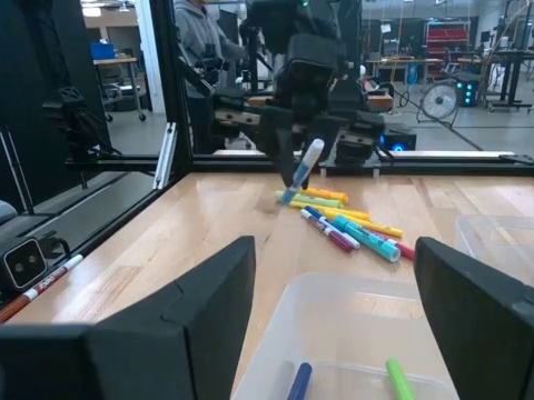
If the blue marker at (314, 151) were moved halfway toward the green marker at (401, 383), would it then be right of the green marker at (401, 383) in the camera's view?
no
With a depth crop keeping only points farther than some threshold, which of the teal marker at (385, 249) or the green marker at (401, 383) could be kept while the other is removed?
the teal marker
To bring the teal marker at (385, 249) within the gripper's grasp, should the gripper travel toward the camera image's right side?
yes
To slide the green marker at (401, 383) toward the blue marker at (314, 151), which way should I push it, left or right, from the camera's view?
left
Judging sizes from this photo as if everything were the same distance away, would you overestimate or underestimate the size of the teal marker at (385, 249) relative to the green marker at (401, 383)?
underestimate
